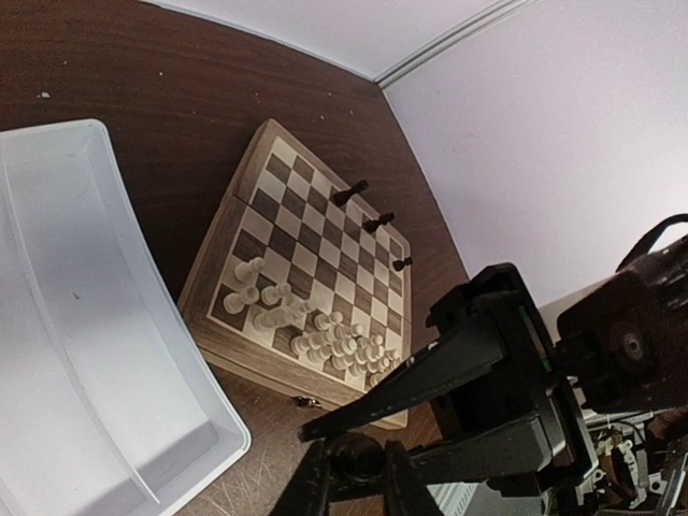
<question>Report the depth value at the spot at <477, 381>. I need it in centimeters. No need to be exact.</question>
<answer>15 centimeters.</answer>
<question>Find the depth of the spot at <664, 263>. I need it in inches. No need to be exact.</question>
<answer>2 inches.</answer>
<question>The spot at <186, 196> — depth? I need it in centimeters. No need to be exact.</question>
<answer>31 centimeters.</answer>
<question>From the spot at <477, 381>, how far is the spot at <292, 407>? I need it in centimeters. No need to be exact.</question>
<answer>22 centimeters.</answer>
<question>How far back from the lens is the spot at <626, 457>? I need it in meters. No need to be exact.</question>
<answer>0.91 meters.</answer>
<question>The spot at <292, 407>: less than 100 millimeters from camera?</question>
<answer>No.</answer>
